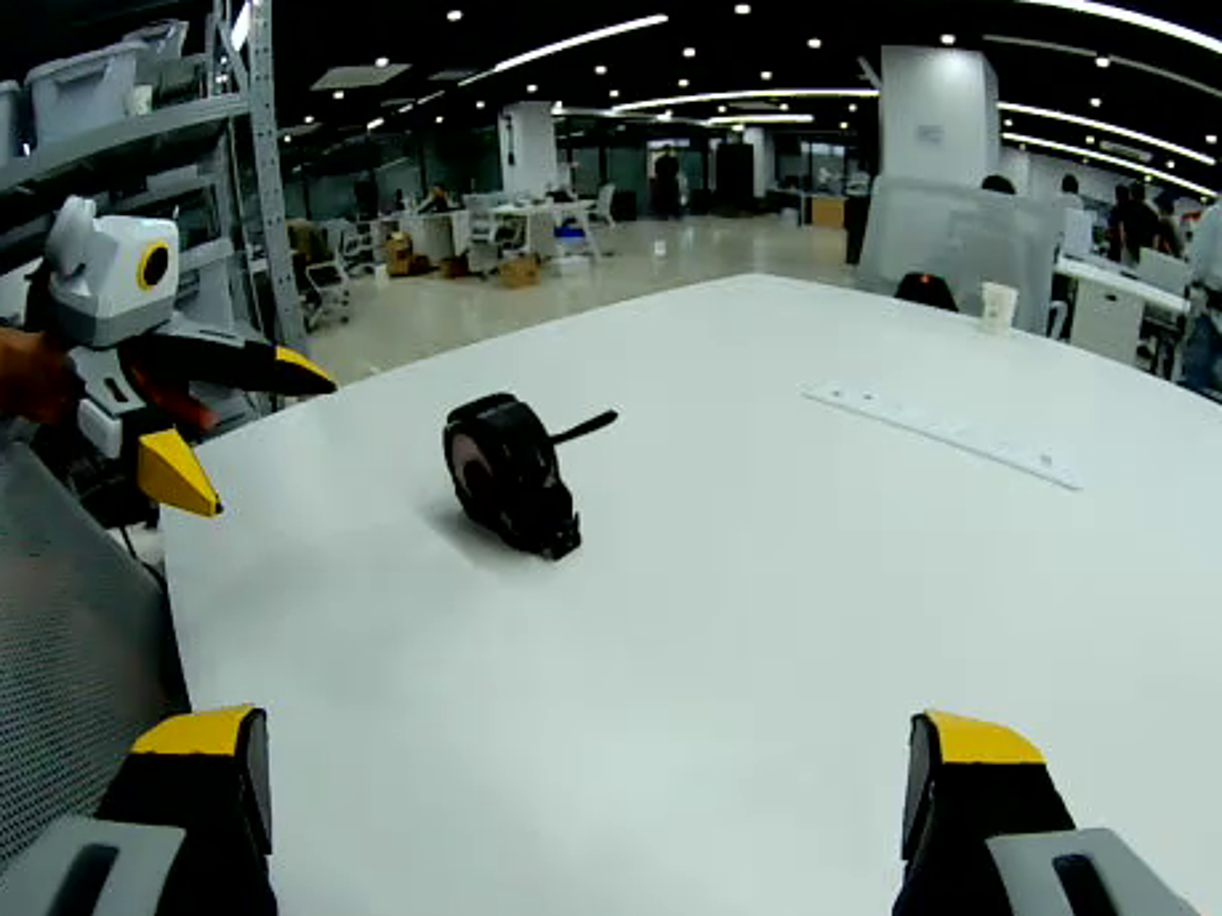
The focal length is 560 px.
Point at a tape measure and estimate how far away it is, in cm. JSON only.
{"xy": [515, 467], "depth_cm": 32.9}
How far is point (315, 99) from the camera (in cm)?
479.7
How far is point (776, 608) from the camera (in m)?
0.285
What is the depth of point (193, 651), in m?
0.264
